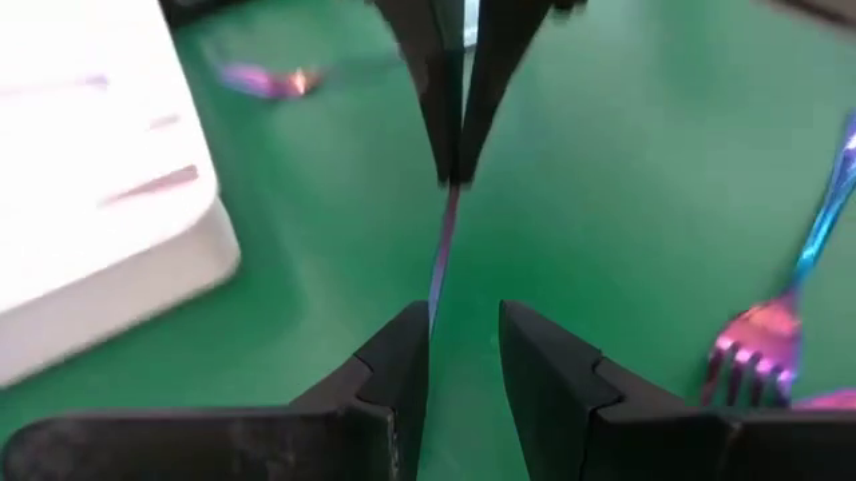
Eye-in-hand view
Input: How far should I advance the hand so its fingertips are level with the fork at pixel [759, 340]? Use centimeters.
Output: 3.0
Input: gripper axis vs the fork at pixel [759, 340]: inside 4 centimetres?
Output: No.
Input: Please say distance from gripper finger tip until the blue handle. Use centimeters.
Output: 15.5
